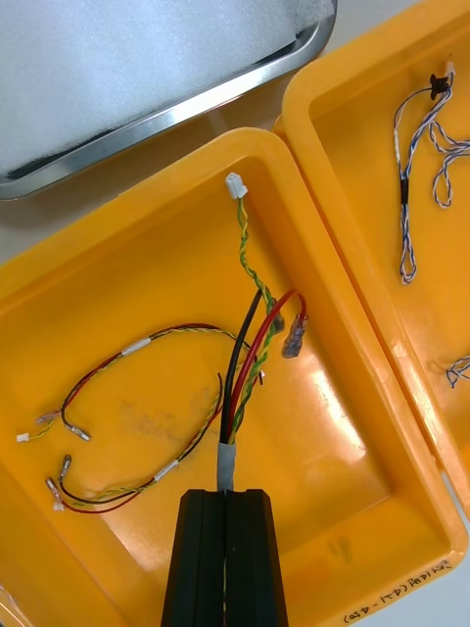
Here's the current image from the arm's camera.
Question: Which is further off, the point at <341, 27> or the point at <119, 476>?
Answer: the point at <119, 476>

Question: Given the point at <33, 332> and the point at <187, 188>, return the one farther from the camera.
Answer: the point at <33, 332>

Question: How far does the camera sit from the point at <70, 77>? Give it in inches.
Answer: 9.6 in

